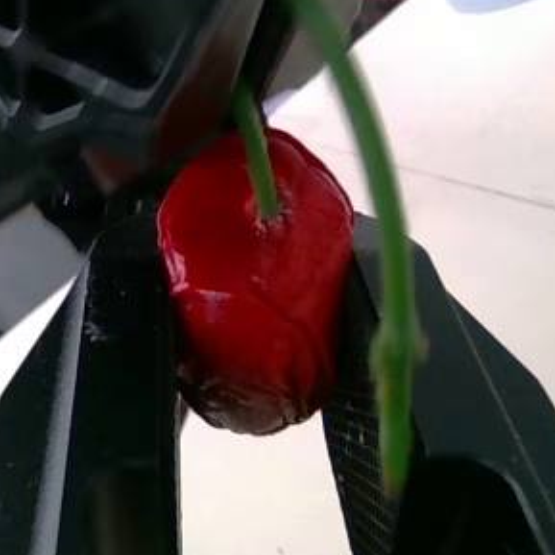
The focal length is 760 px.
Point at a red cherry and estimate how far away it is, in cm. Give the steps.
Position in the image: (256, 281)
Endpoints: (169, 281), (344, 281)
Apparent size = 344 - 169 = 175 px
Actual size: about 1.6 cm
Depth = focal length * actual size / apparent size = 760 * 1.6 / 175 = 6.9 cm
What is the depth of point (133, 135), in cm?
7.4
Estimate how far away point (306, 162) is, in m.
0.07
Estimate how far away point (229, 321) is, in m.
0.07
